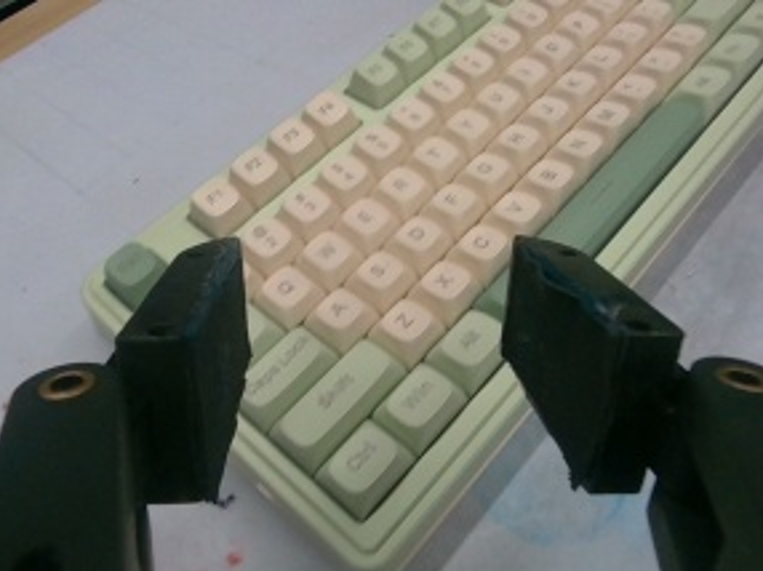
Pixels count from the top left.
Quick one: the Ctrl key near <364, 470> narrower than 1 cm? Yes or no? -> no
To reach the Ctrl key near <364, 470>, which way would the keyboard near <553, 118> need to slide across the image, right or left? -> left
If the green space bar near <612, 193> marks the destination, how far should the keyboard near <553, 118> travel left/right, up/down and forward/back as the camera sees it? -> right: 1.2 cm / down: 3.2 cm / back: 2.1 cm
Up or down in the image: which way must the keyboard near <553, 118> move to reach the Ctrl key near <364, 470>? -> down
